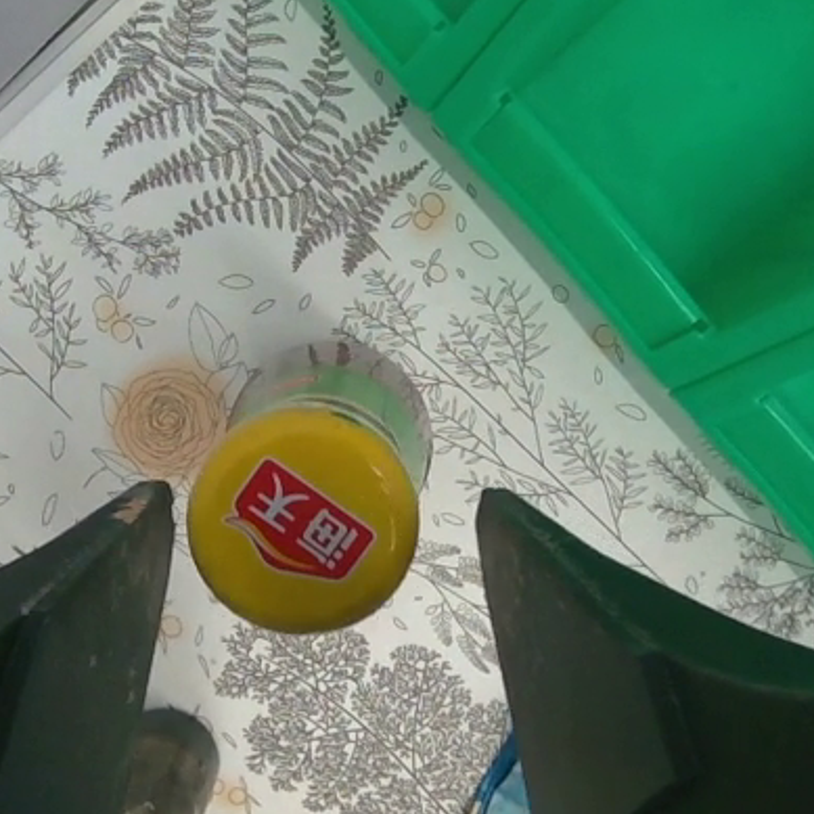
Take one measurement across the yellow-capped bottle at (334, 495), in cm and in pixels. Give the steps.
Actual size: about 3.1 cm
Endpoints: (223, 440), (418, 538)
Apparent size = sqrt((418 - 223)^2 + (538 - 440)^2) = 218 px
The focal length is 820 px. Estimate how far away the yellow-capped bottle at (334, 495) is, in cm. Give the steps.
Distance from the camera = focal length * actual size / apparent size = 820 * 3.1 / 218 = 11.7 cm
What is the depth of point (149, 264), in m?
0.30
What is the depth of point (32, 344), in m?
0.30
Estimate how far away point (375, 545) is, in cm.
11.4
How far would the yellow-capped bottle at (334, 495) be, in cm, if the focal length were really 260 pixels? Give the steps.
Distance from the camera = focal length * actual size / apparent size = 260 * 3.1 / 218 = 3.7 cm
